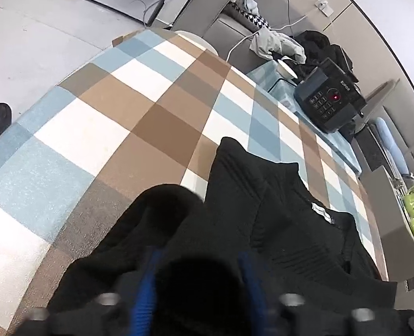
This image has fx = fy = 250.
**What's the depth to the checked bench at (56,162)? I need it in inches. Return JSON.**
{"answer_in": 6.9}

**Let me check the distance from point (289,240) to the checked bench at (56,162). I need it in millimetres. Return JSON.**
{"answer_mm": 248}

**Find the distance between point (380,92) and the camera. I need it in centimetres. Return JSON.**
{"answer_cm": 250.0}

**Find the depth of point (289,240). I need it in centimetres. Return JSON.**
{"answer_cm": 25.8}

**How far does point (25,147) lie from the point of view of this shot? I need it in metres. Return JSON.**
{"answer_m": 0.166}

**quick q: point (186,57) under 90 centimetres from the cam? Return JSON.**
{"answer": true}

